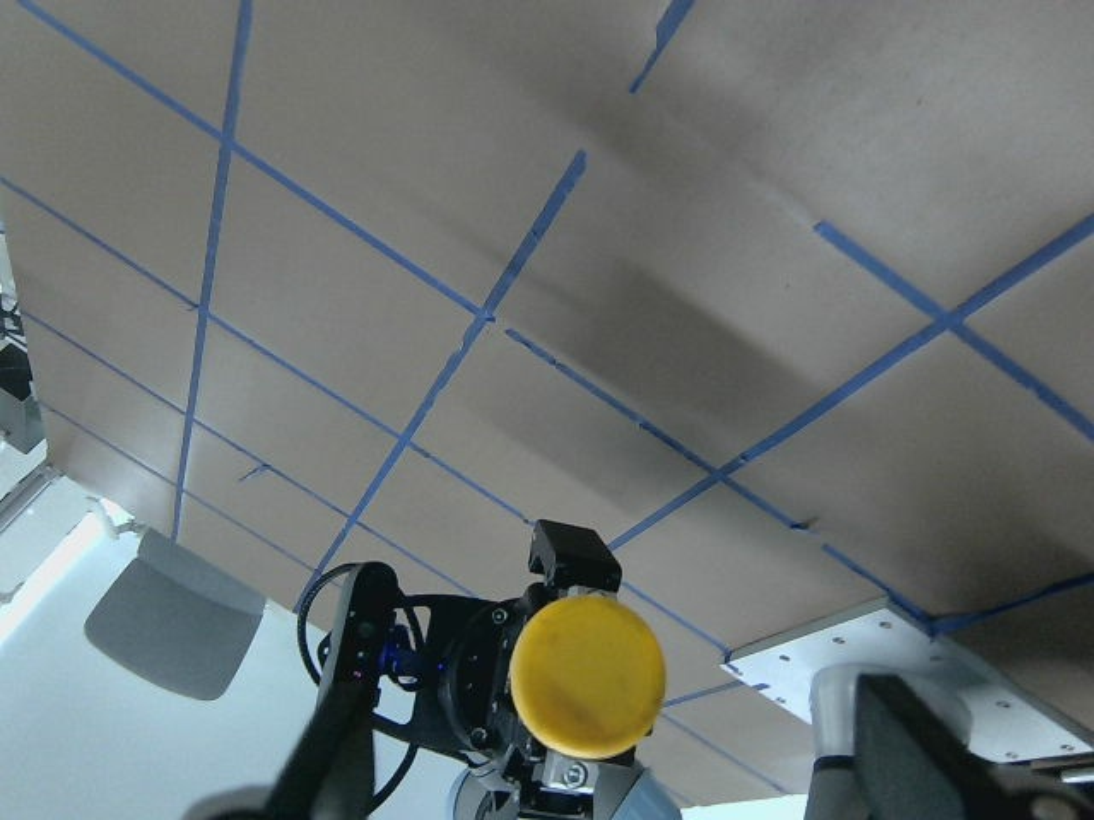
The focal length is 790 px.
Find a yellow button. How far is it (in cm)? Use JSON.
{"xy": [587, 667], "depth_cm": 28.2}
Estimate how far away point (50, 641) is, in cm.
202.0
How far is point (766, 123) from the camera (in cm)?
43.9
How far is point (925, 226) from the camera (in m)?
0.446
